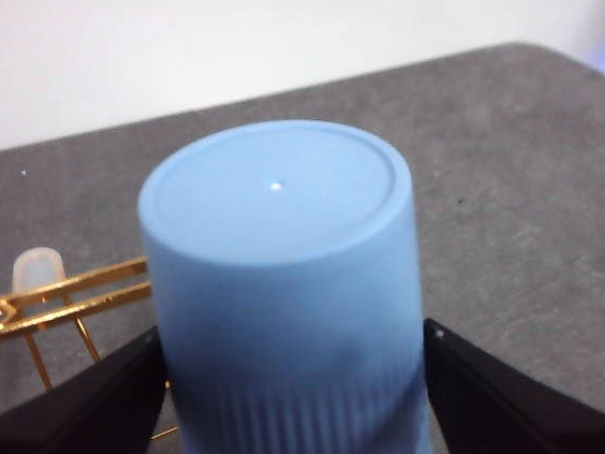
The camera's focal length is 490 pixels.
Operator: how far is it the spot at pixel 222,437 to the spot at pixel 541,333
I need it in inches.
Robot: 14
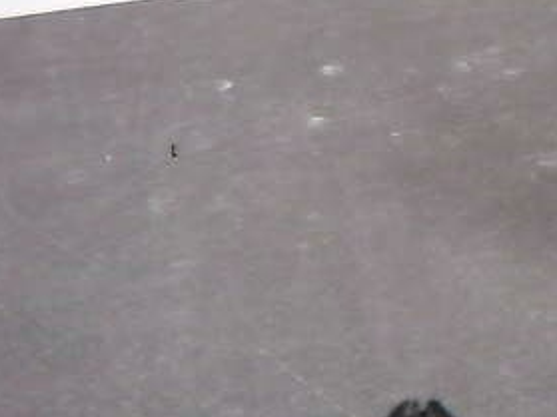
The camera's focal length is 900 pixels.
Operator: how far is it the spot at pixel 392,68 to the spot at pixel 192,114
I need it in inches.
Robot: 5
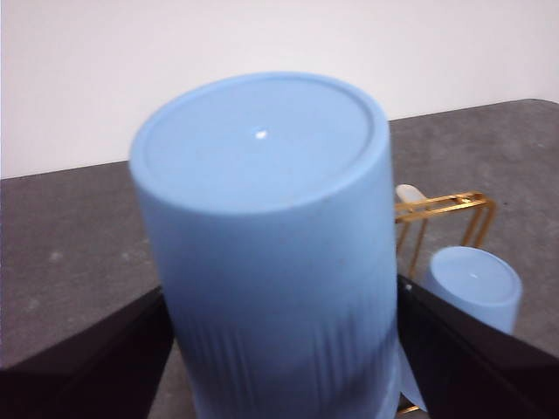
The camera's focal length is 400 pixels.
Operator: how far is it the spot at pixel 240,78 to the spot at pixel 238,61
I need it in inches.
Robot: 21
